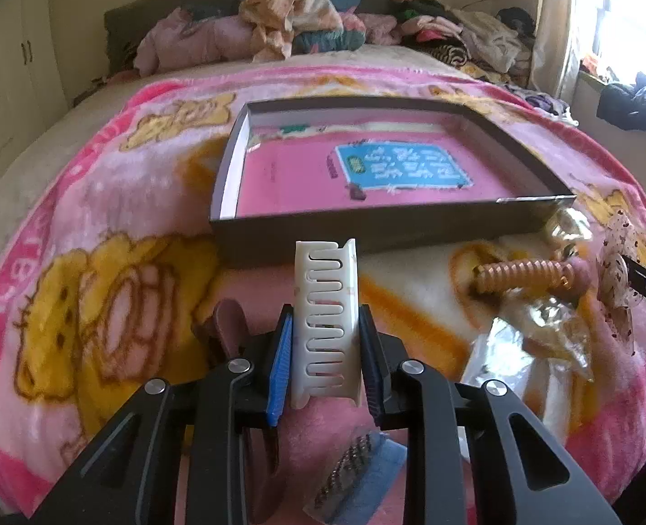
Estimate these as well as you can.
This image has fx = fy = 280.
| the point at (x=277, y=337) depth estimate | 8.9 cm. |
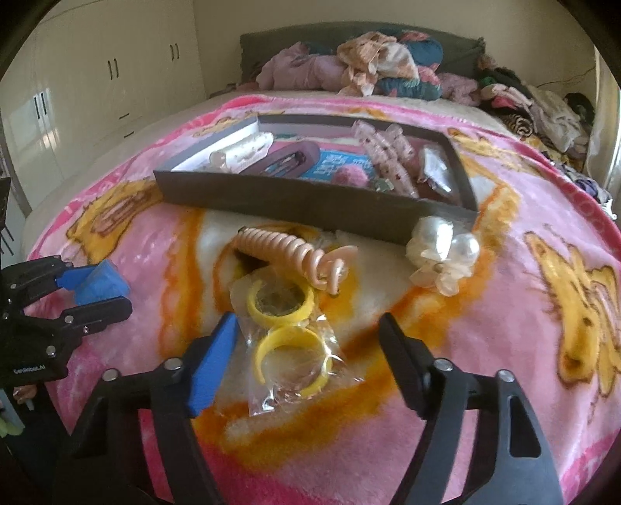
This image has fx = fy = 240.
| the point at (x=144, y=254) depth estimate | 17.1 cm. |
